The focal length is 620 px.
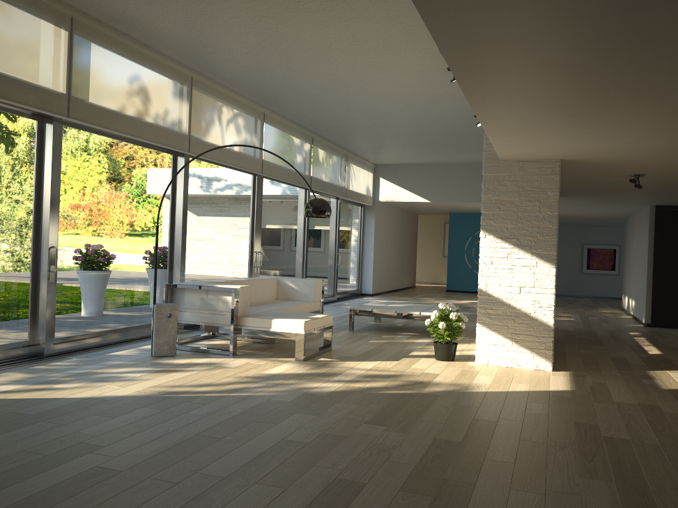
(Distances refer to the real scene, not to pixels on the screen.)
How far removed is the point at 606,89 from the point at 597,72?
0.35 meters

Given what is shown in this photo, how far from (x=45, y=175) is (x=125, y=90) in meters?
1.22

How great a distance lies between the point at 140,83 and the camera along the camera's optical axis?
622 cm

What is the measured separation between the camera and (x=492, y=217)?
19.3 feet

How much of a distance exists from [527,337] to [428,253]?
1550 cm

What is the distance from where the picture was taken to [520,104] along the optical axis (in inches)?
146

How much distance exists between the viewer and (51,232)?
5349 millimetres

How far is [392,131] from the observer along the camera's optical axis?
406 inches

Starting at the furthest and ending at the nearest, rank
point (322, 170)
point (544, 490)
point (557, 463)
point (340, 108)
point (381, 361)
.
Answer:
point (322, 170) > point (340, 108) > point (381, 361) > point (557, 463) > point (544, 490)

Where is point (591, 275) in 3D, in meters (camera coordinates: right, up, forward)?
(6.90, -0.58, 16.94)

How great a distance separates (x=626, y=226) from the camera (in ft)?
43.4

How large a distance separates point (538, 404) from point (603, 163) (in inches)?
104

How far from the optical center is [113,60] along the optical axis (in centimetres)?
584

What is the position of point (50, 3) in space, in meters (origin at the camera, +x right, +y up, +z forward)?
(-2.38, 2.07, 5.07)

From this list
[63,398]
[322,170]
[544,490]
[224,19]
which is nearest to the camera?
[544,490]

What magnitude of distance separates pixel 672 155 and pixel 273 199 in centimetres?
564

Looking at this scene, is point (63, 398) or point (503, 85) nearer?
point (503, 85)

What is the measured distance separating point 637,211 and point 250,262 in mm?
7261

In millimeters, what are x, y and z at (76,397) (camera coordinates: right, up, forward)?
(-1729, -947, 4054)

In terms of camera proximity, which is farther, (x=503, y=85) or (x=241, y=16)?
(x=241, y=16)

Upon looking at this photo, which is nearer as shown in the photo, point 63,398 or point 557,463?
point 557,463

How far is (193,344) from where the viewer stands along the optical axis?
21.0ft

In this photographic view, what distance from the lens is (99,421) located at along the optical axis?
3.54 m
